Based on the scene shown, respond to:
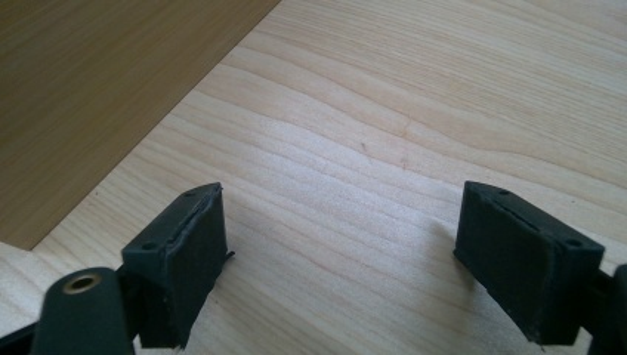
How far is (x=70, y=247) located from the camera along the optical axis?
103 millimetres

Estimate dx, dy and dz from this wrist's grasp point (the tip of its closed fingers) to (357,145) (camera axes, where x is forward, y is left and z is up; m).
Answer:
(0.010, -0.008, 0.019)

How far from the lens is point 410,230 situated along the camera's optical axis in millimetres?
106

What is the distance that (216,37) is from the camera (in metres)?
0.138

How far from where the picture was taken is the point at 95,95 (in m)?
0.101

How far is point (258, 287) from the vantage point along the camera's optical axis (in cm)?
9.7

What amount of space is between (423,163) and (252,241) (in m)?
0.068

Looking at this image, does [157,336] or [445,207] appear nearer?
[157,336]

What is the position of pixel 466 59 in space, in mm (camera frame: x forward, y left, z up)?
(146, -70, 54)

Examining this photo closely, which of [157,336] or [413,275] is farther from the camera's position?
[413,275]

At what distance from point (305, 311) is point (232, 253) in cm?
2.9

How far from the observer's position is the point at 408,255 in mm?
102

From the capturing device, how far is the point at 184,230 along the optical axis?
2.59 inches

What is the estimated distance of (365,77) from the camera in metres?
0.141

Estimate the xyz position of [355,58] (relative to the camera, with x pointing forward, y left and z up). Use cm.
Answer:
(14.7, -1.9, 5.4)

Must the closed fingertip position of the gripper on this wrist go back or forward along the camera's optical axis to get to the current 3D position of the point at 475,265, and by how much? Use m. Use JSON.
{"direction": "back", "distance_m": 0.031}

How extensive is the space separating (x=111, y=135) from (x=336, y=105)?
0.084 metres

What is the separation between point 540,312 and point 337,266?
0.053 m

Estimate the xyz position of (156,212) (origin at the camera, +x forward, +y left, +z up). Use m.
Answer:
(0.109, 0.053, -0.012)

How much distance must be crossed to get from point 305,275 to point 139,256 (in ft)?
0.175

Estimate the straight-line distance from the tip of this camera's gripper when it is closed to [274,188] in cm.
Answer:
2.3

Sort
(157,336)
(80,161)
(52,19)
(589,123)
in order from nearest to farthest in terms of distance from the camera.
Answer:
(157,336) < (52,19) < (80,161) < (589,123)

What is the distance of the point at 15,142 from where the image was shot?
0.282 feet

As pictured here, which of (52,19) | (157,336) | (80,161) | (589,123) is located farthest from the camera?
(589,123)

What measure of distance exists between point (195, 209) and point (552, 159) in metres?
0.126

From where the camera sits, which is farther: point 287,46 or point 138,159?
point 287,46

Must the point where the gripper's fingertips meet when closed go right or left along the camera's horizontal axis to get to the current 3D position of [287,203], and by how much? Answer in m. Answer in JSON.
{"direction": "left", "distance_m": 0.018}
